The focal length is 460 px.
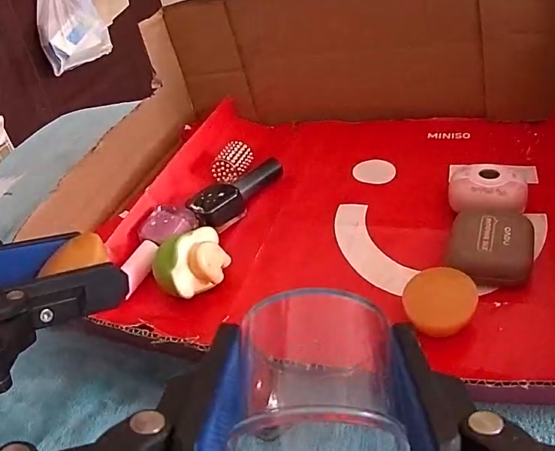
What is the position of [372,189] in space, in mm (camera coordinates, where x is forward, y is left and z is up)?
(316, -66, 25)

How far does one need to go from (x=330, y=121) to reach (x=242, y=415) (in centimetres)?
34.3

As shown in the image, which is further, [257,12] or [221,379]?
[257,12]

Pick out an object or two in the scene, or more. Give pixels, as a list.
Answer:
- clear plastic cup (318, 386)

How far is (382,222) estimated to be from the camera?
0.29m

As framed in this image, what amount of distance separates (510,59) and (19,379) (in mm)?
421

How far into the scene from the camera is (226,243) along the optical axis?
30.8cm

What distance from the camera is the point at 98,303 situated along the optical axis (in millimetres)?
166

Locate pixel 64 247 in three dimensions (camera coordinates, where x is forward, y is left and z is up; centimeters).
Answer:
(19.1, 9.6, -1.0)

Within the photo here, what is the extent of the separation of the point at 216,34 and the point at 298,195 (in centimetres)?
17.6

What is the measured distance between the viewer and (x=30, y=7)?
95.8 centimetres

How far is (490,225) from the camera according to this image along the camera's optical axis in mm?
235

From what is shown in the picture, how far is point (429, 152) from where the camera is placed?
1.111 ft

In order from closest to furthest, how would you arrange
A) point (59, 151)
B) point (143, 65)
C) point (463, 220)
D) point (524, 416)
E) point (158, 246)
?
point (524, 416)
point (463, 220)
point (158, 246)
point (59, 151)
point (143, 65)

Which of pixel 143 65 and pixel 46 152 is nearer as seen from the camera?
pixel 46 152

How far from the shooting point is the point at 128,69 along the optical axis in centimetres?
133.8

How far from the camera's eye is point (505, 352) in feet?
0.63

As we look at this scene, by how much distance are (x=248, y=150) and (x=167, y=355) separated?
188mm
